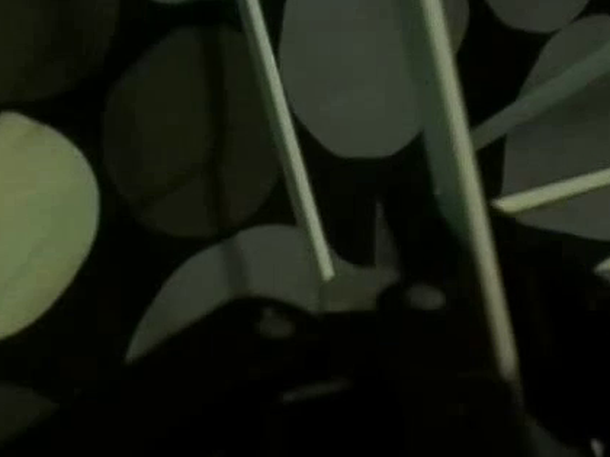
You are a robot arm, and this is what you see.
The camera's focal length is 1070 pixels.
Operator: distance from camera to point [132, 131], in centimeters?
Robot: about 26.8 cm
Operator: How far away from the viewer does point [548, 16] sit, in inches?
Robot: about 13.6 in
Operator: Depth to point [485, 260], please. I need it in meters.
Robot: about 0.143 m
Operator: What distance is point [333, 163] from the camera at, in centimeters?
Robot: about 28.6 cm
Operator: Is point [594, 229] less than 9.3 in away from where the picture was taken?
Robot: nope
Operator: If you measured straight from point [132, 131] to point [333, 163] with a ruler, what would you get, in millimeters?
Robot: about 55 mm
